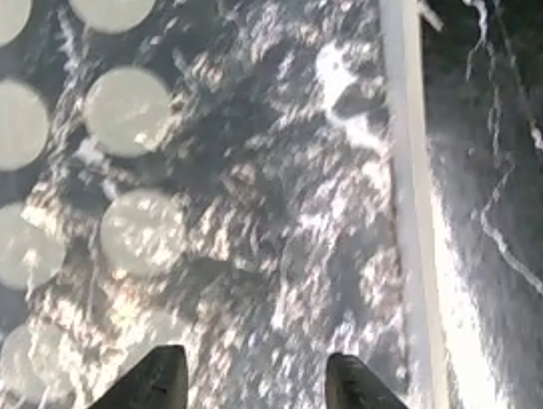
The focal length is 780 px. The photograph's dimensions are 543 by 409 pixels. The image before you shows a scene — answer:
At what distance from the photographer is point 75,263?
272 mm

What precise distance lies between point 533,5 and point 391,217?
8.3 cm

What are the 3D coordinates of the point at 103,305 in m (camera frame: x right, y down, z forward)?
(-0.059, 0.036, 0.272)

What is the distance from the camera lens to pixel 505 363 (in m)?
0.267

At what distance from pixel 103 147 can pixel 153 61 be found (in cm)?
3.4

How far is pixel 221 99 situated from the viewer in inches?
10.53

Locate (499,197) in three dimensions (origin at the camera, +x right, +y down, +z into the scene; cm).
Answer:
(7.7, -0.2, 26.5)

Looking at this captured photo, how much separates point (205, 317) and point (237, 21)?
0.101m

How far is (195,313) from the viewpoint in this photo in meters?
0.271

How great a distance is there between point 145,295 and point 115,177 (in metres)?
0.042

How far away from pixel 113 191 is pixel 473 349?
13.6cm

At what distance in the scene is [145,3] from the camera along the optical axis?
267 mm

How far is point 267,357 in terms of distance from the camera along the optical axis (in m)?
0.271

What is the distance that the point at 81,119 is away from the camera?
27.0cm

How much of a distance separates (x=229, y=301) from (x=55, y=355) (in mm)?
66

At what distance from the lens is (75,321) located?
0.895 feet

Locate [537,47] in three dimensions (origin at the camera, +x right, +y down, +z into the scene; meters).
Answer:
(0.087, -0.051, 0.262)

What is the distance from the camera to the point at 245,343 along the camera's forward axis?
0.888 feet
